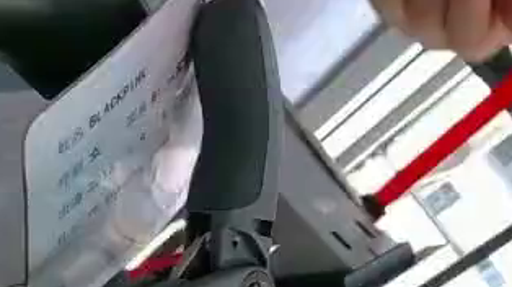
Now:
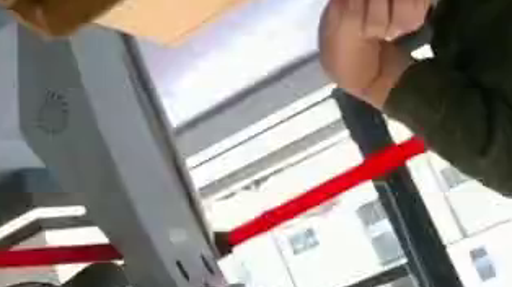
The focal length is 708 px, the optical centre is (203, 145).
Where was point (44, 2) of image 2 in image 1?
out of view
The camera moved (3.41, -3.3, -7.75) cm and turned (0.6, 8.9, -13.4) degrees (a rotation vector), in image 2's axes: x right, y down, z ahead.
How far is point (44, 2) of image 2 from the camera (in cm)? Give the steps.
In image 1: out of view, so can't triangulate
Depth ≈ 37.4 cm
